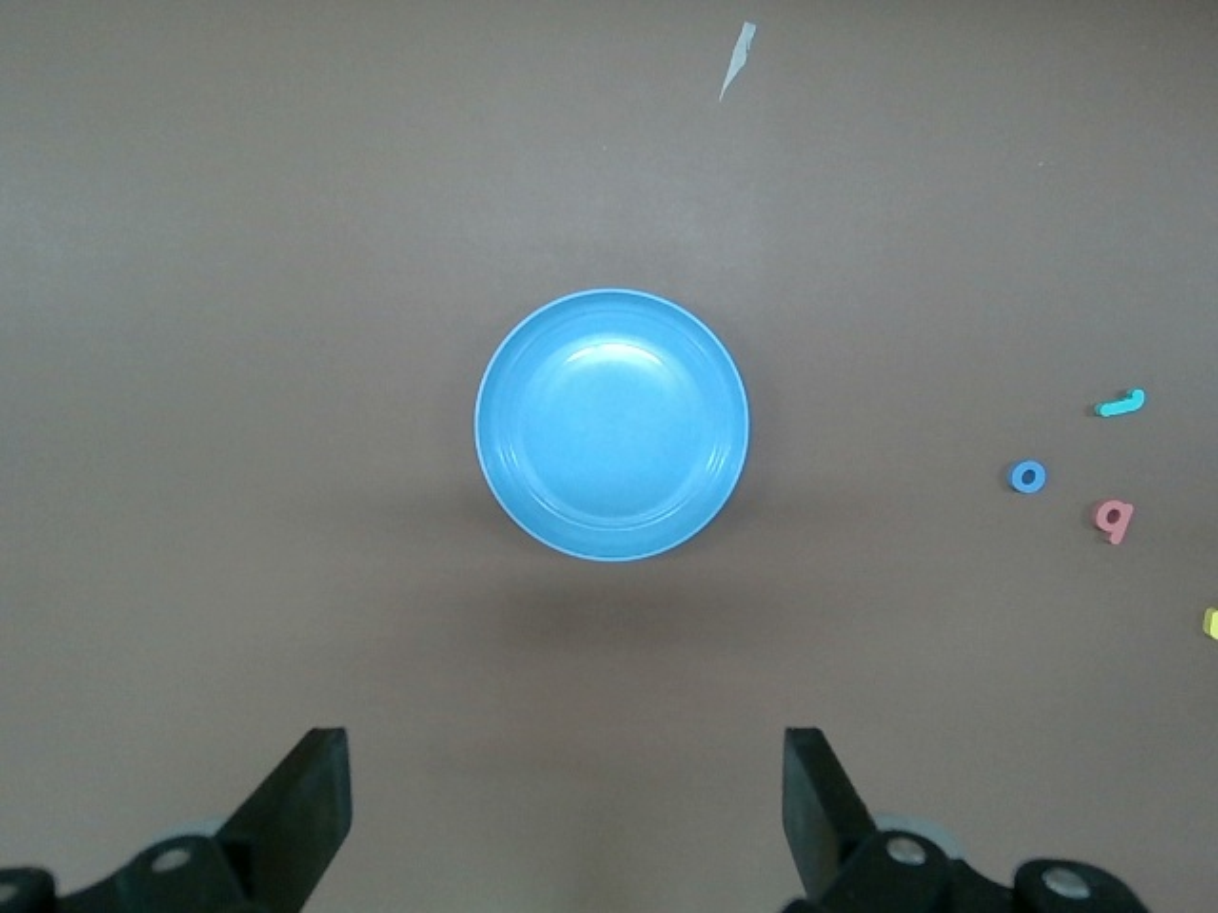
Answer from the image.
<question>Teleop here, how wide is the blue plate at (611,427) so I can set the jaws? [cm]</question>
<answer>20.0cm</answer>
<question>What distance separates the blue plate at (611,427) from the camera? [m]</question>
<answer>0.549m</answer>
